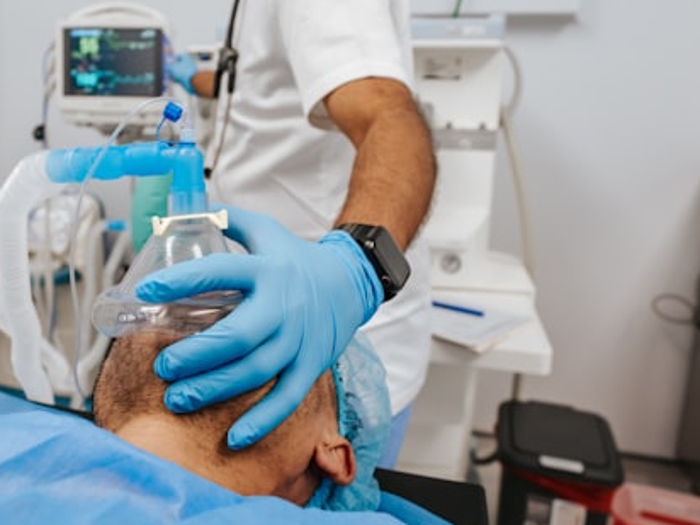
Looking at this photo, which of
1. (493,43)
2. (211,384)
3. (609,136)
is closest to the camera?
(211,384)

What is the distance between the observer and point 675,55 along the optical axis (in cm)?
216

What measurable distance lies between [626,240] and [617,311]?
22cm

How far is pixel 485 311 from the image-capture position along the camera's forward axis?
1548mm

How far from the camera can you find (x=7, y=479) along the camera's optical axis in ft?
1.53

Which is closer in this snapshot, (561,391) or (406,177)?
(406,177)

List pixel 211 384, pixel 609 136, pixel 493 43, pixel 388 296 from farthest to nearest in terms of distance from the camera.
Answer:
pixel 609 136
pixel 493 43
pixel 388 296
pixel 211 384

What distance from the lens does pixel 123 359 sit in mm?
643

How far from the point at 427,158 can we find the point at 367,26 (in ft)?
0.65

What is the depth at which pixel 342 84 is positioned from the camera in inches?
35.0

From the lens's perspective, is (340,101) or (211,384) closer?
(211,384)

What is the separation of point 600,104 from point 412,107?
1485 mm

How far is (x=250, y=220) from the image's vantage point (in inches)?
28.0

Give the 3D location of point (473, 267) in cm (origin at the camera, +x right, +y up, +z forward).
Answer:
(27, 0, 177)

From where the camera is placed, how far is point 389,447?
1197mm

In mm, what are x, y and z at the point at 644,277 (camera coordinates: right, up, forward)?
(843, -31, 2327)

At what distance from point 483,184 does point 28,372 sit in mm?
1213

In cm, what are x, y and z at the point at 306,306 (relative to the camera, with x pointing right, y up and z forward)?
(-5, -4, 64)

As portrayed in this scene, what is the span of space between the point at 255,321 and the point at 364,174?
0.31m

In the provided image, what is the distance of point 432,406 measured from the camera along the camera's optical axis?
5.27ft

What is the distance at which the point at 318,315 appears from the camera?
0.66m

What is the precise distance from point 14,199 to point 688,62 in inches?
80.7

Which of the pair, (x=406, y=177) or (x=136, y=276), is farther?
(x=406, y=177)
